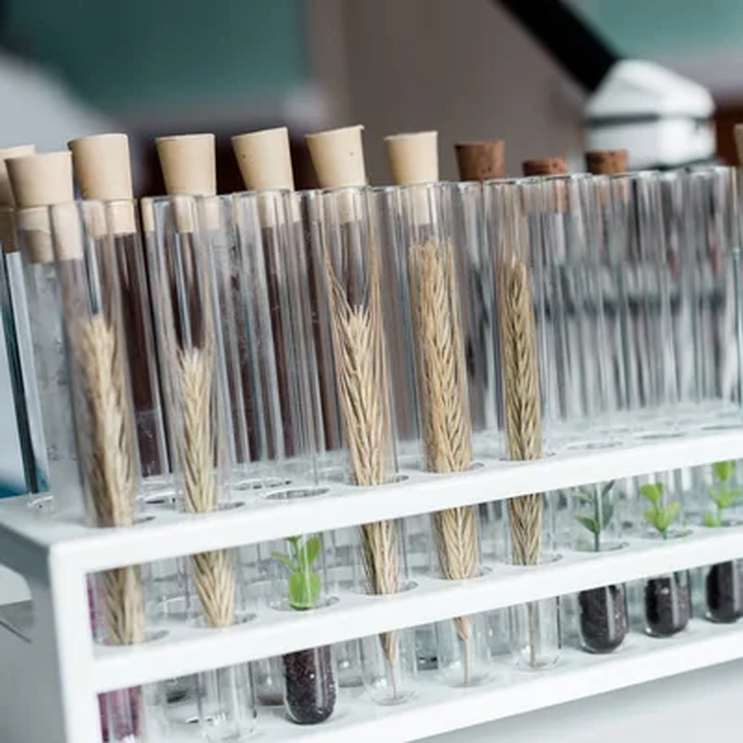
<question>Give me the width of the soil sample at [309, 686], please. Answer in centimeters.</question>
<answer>about 1.6 cm</answer>
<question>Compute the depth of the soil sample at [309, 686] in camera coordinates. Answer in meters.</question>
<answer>about 0.723 m</answer>
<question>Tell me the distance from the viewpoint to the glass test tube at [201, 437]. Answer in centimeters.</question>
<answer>about 70.7 cm</answer>
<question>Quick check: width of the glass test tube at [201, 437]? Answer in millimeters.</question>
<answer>about 18 mm</answer>
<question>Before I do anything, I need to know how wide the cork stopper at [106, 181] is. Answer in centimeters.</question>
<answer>about 1.7 cm</answer>
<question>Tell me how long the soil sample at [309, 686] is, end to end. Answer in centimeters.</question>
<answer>about 2.4 cm</answer>
